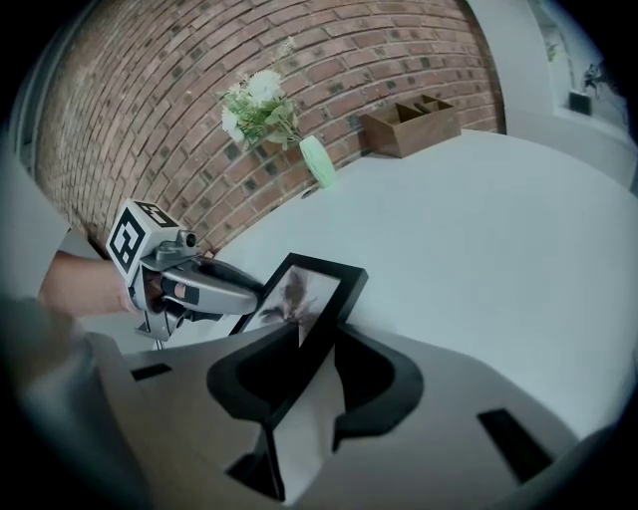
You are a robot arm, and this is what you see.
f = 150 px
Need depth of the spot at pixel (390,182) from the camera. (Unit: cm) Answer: The spot at pixel (390,182) is at a depth of 23.0 centimeters.
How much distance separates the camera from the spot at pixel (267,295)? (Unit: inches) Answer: From the lens, the spot at pixel (267,295) is about 6.6 inches away.
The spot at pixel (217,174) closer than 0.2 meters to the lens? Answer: no
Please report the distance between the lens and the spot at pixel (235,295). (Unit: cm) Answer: The spot at pixel (235,295) has a depth from the camera of 13.4 centimeters.
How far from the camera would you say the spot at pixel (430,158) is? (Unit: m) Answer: The estimated depth of the spot at pixel (430,158) from the camera is 0.221 meters.
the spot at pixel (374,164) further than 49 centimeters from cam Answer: no
